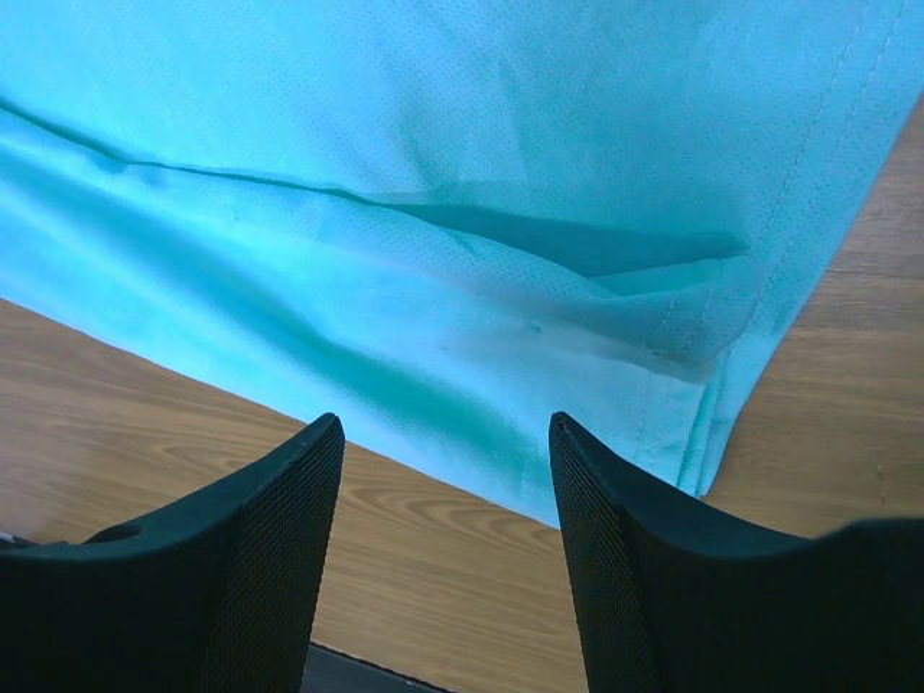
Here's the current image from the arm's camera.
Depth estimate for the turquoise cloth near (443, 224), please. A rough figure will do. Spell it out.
eighteen centimetres
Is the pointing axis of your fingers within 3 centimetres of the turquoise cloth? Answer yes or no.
yes
